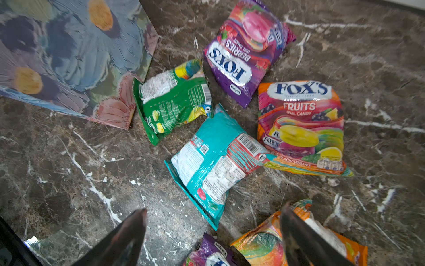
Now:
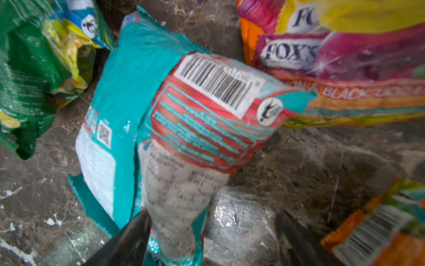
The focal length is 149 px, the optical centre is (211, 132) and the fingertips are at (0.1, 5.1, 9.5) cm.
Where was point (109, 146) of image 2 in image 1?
[204, 153]
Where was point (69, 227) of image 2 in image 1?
[144, 188]
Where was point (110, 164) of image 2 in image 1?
[200, 160]
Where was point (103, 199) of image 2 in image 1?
[186, 174]
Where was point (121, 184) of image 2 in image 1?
[201, 168]
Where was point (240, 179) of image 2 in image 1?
[243, 184]
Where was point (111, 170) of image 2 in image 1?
[200, 162]
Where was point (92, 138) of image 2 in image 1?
[196, 149]
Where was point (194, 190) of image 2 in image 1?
[234, 175]
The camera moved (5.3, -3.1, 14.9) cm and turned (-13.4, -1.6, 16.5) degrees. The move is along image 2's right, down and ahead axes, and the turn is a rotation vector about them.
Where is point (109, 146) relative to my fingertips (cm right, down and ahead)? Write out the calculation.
Match in image 1: (204, 153)
Lens distortion: small
Without the rotation = (204, 153) rotated by (13.4, 1.6, -16.5) degrees = (209, 119)
Disparity in x = 209 − 109 = 100 px
Pixels from centre = 209 − 211 = -2 px
Depth = (focal length × move right − pixels from centre × move ahead) ÷ disparity = (149 × 5.3 − (-2) × 14.9) ÷ 100 = (789.7 − (-29.8)) ÷ 100 = 819.5 ÷ 100 = 8.2 cm
Right of the camera = (x − centre x) × depth ÷ focal length = (109 − 211) × 8.2 ÷ 149 = -5.6 cm
Down from the camera = (y − centre y) × depth ÷ focal length = (146 − 132) × 8.2 ÷ 149 = 0.8 cm
From the fingertips = (right, down, depth) − fingertips = (-5.6, 0.8, 8.2) − (0.1, 5.1, 9.5) = (-5.7, -4.3, -1.3) cm
Would closing now pinch that exact spot? no
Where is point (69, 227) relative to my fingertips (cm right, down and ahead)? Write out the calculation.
Match in image 1: (144, 188)
Lens distortion: small
Without the rotation = (144, 188) rotated by (13.4, 1.6, -16.5) degrees = (166, 165)
Disparity in x = 166 − 69 = 97 px
Pixels from centre = 166 − 211 = -45 px
Depth = (focal length × move right − pixels from centre × move ahead) ÷ disparity = (149 × 5.3 − (-45) × 14.9) ÷ 97 = (789.7 − (-670.5)) ÷ 97 = 1460.2 ÷ 97 = 15.1 cm
Right of the camera ≈ -14.5 cm
Down from the camera ≈ 9.1 cm
From the fingertips = (right, down, depth) − fingertips = (-14.5, 9.1, 15.1) − (0.1, 5.1, 9.5) = (-14.6, 4.0, 5.6) cm
Would closing now pinch that exact spot? no
